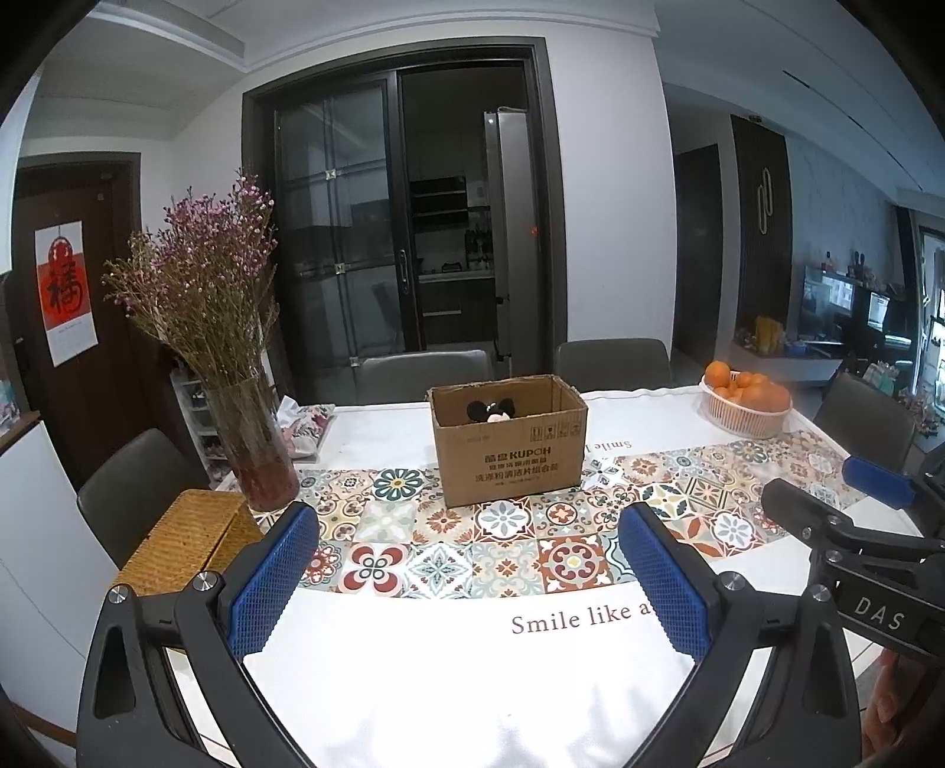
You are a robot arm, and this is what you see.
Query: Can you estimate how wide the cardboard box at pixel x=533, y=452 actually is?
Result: About 23.4 cm.
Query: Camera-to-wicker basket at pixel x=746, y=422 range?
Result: About 64.6 cm.
